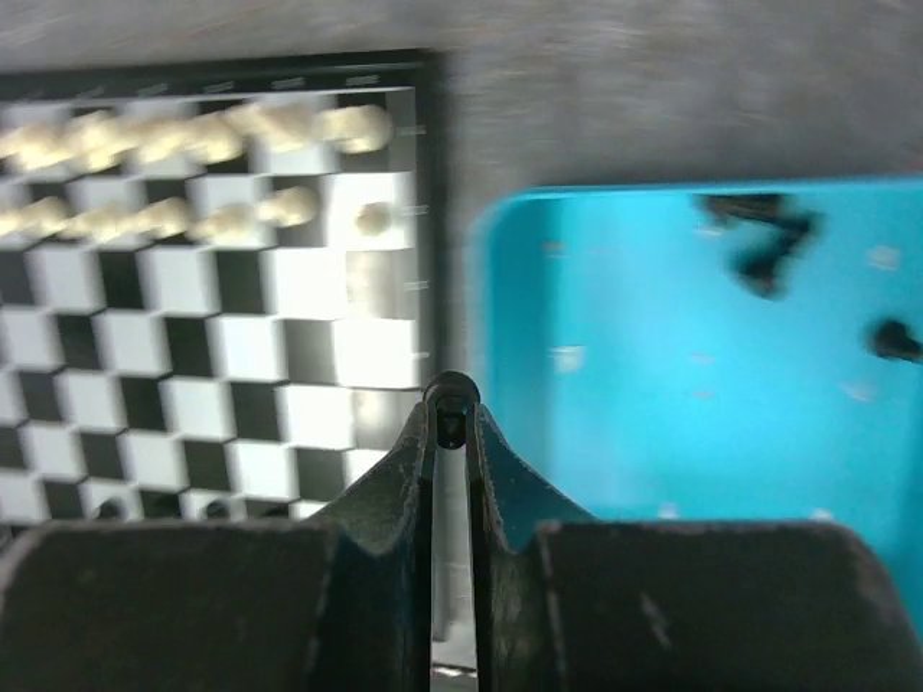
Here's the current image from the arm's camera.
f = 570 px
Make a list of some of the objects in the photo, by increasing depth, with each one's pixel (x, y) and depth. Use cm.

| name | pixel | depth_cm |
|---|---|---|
| cream chess piece | [289, 126] | 22.0 |
| cream chess piece | [364, 129] | 22.3 |
| cream chess piece | [211, 140] | 23.3 |
| cream chess piece | [372, 219] | 23.5 |
| cream chess piece | [296, 205] | 23.7 |
| cream chess piece | [160, 139] | 24.0 |
| cream chess piece | [231, 222] | 24.5 |
| cream chess piece | [97, 140] | 24.7 |
| cream chess piece | [170, 216] | 24.9 |
| blue plastic tray | [625, 356] | 25.1 |
| cream chess piece | [39, 146] | 25.3 |
| cream chess piece | [104, 224] | 25.9 |
| cream chess piece | [48, 216] | 26.4 |
| black and white chessboard | [268, 369] | 26.8 |

